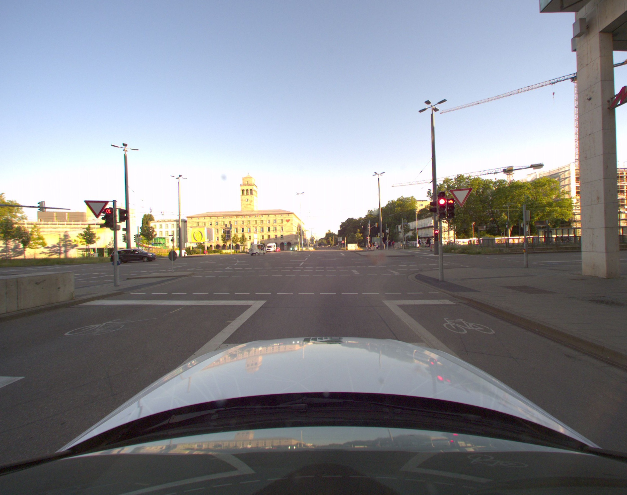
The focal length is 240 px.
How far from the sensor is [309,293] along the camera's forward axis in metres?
7.78

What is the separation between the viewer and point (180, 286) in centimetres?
973

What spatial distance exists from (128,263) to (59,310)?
88.4 feet

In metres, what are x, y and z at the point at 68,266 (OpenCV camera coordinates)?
(-27.17, 2.10, 27.66)

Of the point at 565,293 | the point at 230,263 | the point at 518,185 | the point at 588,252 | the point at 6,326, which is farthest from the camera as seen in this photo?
the point at 518,185

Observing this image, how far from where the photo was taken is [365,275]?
466 inches

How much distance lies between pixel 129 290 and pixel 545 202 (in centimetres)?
8421

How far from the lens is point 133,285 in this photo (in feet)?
34.0

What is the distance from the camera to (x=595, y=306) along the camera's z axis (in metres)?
5.32

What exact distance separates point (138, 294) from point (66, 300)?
5.34ft

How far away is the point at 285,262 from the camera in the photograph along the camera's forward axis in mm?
20718

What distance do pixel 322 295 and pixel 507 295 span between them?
518 centimetres

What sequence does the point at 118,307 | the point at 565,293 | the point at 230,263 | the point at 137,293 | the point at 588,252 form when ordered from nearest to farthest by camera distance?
the point at 118,307
the point at 565,293
the point at 137,293
the point at 588,252
the point at 230,263

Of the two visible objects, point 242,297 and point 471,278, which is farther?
point 471,278

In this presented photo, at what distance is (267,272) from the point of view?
45.8 ft

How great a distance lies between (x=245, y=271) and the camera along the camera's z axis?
49.2ft

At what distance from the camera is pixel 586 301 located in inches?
231

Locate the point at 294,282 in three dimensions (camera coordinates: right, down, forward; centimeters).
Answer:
(-80, 142, 1010)

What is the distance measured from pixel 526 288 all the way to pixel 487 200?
8116 cm

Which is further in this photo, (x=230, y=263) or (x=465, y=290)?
(x=230, y=263)

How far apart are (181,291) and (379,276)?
327 inches

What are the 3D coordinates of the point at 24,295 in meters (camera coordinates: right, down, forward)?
(-6.71, 1.10, 5.81)

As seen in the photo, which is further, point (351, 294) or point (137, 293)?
point (137, 293)
